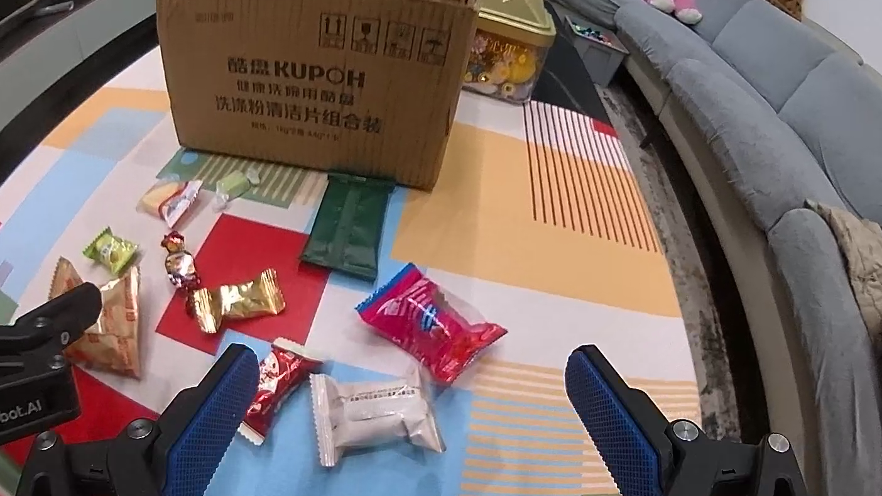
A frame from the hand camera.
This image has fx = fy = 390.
Give your best guess for how wide the dark green flat pouch at (x=348, y=224) is. [cm]
4.9 centimetres

Would you mind estimating how wide the pink-red crinkled bag at (x=430, y=324) is? [cm]
4.2 centimetres

Which is farther away in this picture, the cardboard box at (x=312, y=76) or the pink-red crinkled bag at (x=430, y=324)?
the cardboard box

What's the distance to the small red sachet at (x=274, y=388) from the camera position? [cm]
17.5 centimetres

Can you measure the white pillow-shaped wrapper at (x=372, y=407) to the dark green flat pouch at (x=348, y=224)? [cm]
13.4 centimetres

